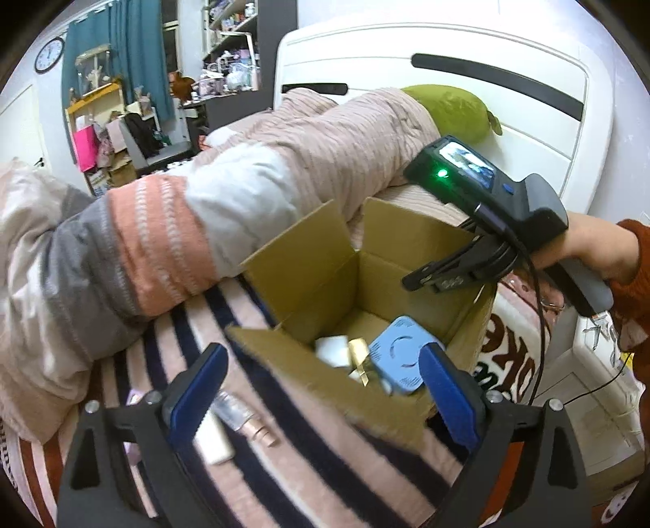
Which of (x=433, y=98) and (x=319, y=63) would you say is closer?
(x=433, y=98)

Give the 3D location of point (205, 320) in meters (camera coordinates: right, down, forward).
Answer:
(-0.191, 0.073, 0.363)

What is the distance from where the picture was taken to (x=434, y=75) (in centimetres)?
50.5

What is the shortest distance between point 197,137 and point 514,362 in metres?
2.470

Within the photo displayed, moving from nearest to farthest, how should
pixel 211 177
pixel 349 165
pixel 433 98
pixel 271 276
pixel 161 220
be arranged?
pixel 271 276 < pixel 161 220 < pixel 211 177 < pixel 349 165 < pixel 433 98

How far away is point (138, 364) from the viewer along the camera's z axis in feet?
0.970

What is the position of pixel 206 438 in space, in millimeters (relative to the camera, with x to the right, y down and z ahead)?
(-137, 191, 221)

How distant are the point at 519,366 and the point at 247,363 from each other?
400mm

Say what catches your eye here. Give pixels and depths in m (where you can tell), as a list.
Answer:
- rose-gold cap (256, 430): 0.234 m
- white headboard (446, 57)
- green cushion (451, 109): 0.440 m
- open cardboard box (308, 268): 0.253 m
- rolled duvet (182, 219): 0.294 m
- white plug adapter (331, 349): 0.295 m

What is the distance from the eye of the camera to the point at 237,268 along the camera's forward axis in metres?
0.380

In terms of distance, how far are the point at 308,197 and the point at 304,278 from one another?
166 mm

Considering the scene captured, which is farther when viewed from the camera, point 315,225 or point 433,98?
point 433,98

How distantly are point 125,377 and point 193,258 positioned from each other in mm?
230

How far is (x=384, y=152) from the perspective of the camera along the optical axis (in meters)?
0.406

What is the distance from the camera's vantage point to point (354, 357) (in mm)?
280

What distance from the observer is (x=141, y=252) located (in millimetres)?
274

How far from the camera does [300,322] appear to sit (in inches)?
10.35

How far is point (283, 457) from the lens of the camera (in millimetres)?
222
